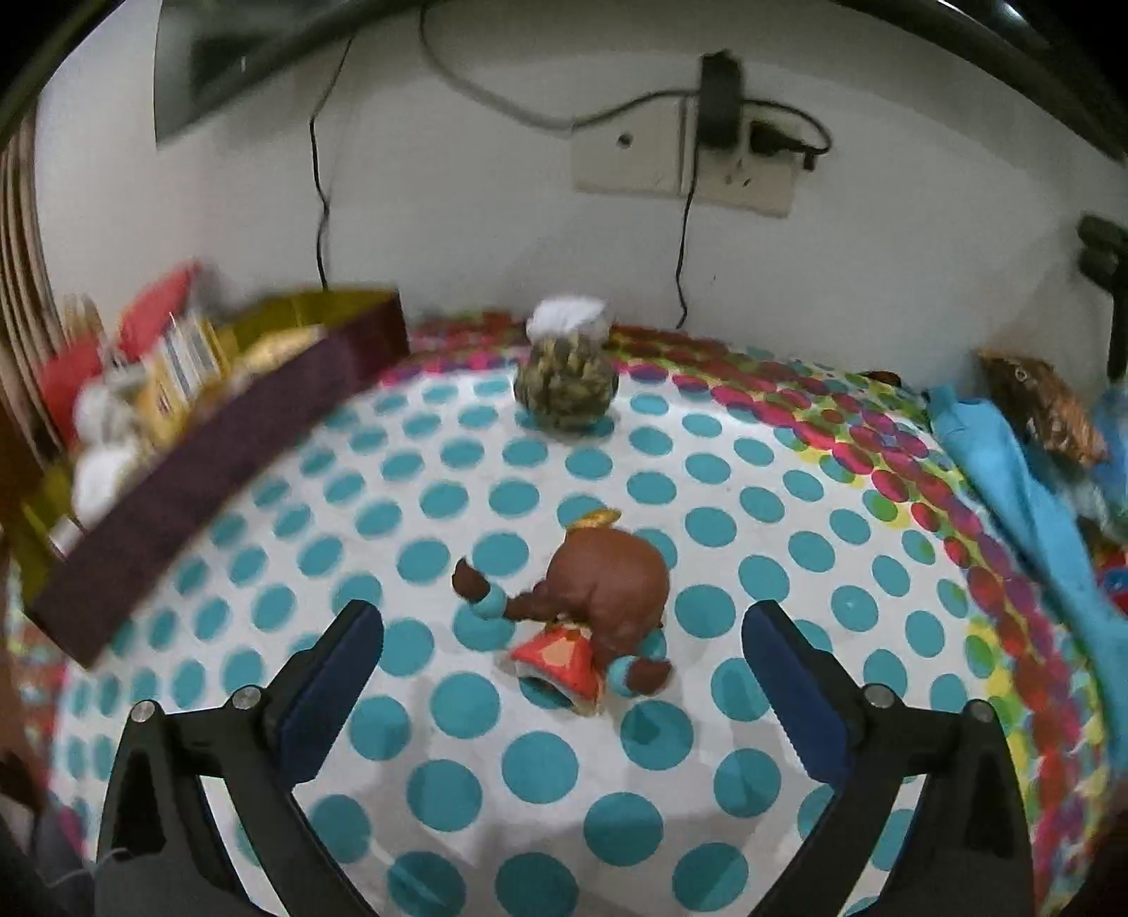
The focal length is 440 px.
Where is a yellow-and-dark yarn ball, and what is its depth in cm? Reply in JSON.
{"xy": [565, 383], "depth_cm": 21.0}
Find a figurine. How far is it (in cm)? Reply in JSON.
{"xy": [605, 580], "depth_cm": 12.7}
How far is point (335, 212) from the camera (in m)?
0.362
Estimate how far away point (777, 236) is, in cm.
26.9
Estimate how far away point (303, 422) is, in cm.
23.8
